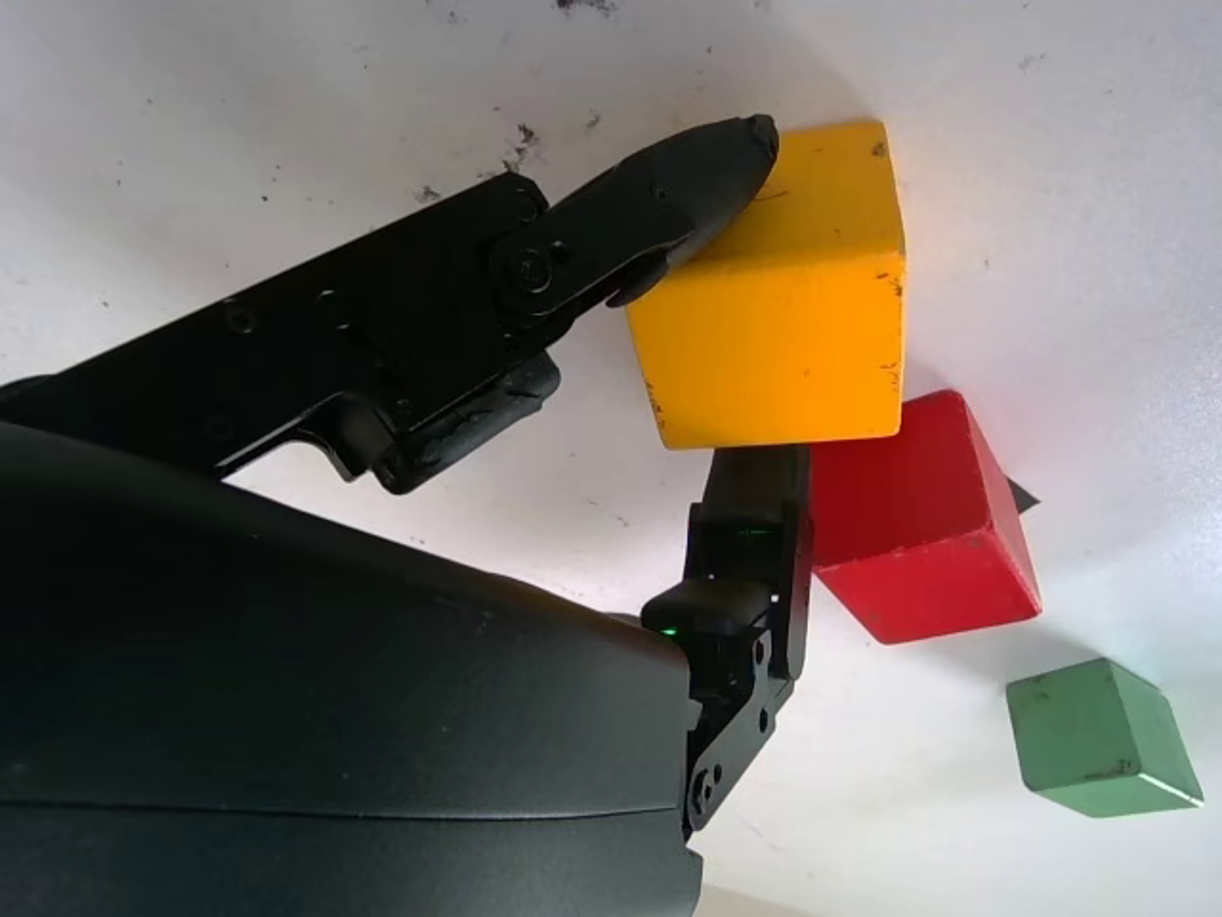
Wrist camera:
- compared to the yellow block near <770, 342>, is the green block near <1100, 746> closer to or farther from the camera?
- Farther
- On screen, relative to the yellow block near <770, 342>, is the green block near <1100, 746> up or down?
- Down
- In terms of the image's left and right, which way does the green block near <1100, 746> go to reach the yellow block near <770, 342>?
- Left
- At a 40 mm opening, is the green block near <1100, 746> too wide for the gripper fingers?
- Yes
